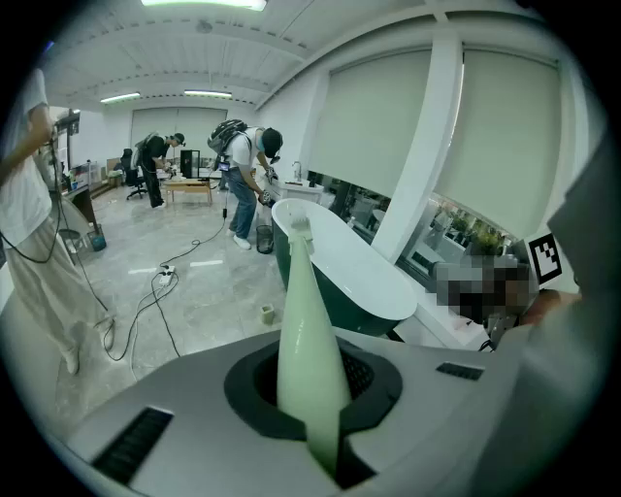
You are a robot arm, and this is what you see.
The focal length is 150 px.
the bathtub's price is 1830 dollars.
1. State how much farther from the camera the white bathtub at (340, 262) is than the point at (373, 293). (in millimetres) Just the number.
265
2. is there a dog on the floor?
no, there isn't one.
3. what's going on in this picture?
it's a fisheye view of a bright room where people are working around tables and a bathtub by the windows, with cables running across the shiny floor.
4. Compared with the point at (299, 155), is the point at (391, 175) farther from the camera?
no
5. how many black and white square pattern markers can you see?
there's one.
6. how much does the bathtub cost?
it costs 1830 dollars.
